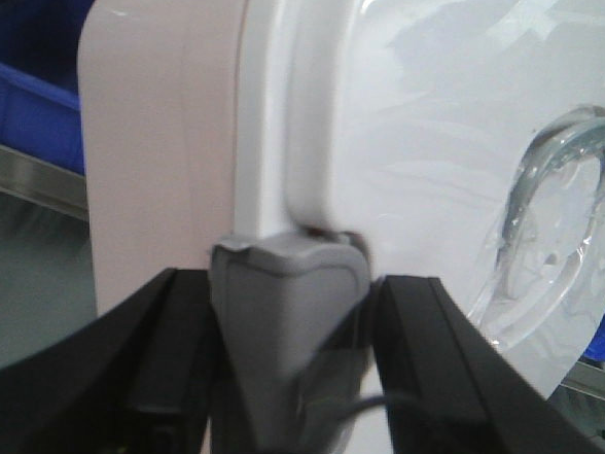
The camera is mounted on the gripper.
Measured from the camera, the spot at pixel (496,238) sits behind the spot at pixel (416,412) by 0.104m.
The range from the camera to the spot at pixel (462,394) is 0.075m.
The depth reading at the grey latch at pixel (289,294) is 0.096m.
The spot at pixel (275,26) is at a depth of 0.092m.
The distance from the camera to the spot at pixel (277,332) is 0.099m.
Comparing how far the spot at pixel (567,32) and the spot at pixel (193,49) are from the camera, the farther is the spot at pixel (567,32).
